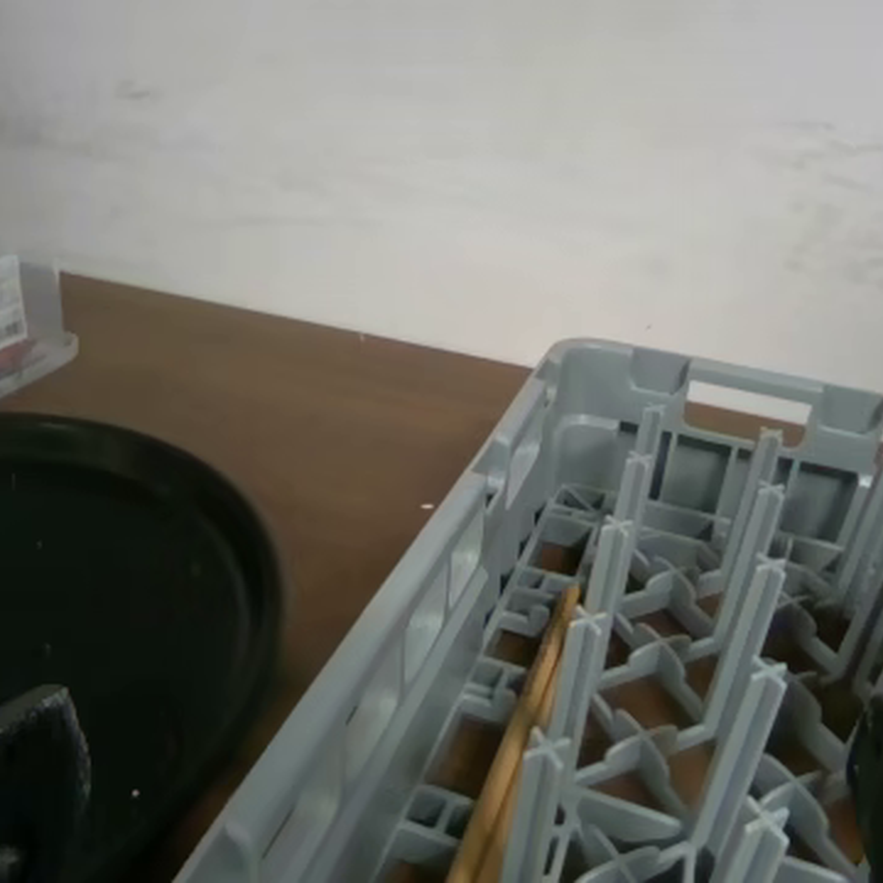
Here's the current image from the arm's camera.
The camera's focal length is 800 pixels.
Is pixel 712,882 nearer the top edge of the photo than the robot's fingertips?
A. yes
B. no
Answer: B
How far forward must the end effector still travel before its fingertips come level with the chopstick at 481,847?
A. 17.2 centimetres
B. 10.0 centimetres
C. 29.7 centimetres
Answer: B
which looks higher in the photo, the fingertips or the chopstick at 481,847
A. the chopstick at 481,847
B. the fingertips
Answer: B
